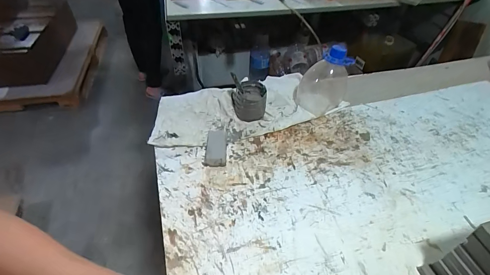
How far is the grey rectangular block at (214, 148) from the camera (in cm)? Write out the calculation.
Endpoints: (217, 130), (215, 166)
Actual size ≈ 6.7 cm
Size in the image = √((217 - 215)² + (166 - 130)²) = 36 px
Focal length ≈ 280 px
Distance from the camera = focal length × actual size / size in the image = 280 × 6.7 / 36 = 52.1 cm
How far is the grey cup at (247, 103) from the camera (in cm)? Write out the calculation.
Endpoints: (249, 80), (249, 122)
Actual size ≈ 8.7 cm
Size in the image = 122 - 80 = 42 px
Distance from the camera = focal length × actual size / size in the image = 280 × 8.7 / 42 = 58.0 cm
